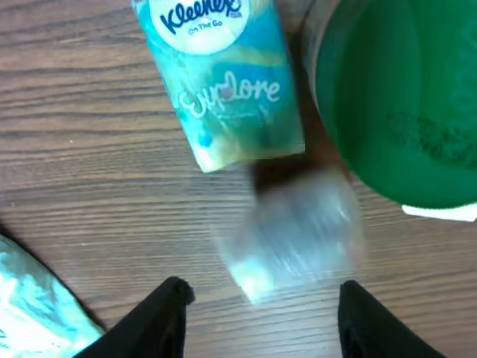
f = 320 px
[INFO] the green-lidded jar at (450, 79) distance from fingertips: 0.07 m.
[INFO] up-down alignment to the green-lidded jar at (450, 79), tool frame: Up: 0.06 m.
